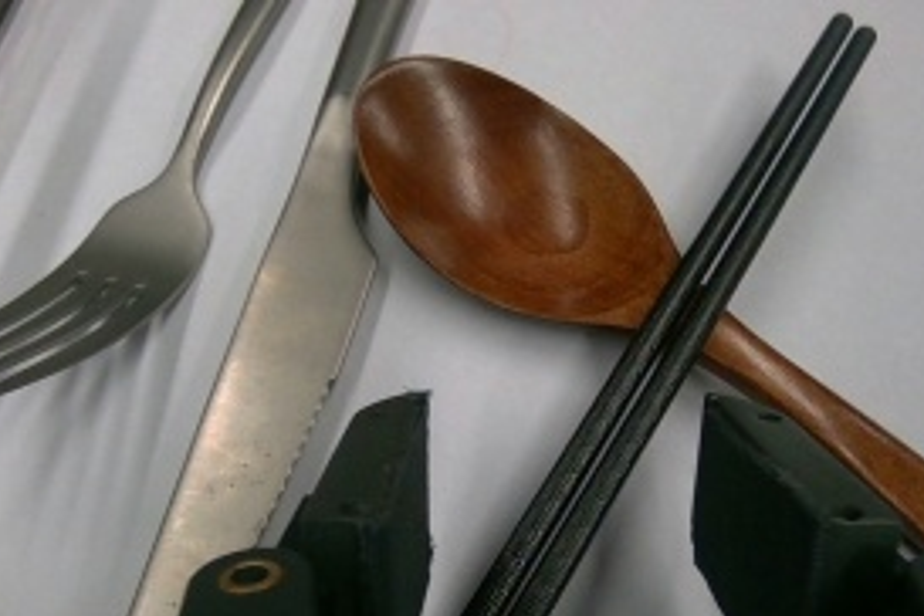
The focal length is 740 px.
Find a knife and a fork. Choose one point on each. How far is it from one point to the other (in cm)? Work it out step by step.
Knife: pixel (319, 262), depth ≈ 14.0 cm
Fork: pixel (130, 269), depth ≈ 13.9 cm
Offset in the image plane ≈ 3.6 cm
Depth offset = 14.0 − 13.9 = 0.1 cm
Distance = √(offset in the image plane² + depth offset²) = √(3.6² + 0.1²) = 3.6 cm
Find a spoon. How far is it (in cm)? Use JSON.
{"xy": [522, 211], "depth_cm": 13.3}
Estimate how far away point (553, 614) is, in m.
0.119
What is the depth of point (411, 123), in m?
0.135
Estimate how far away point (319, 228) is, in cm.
14.3
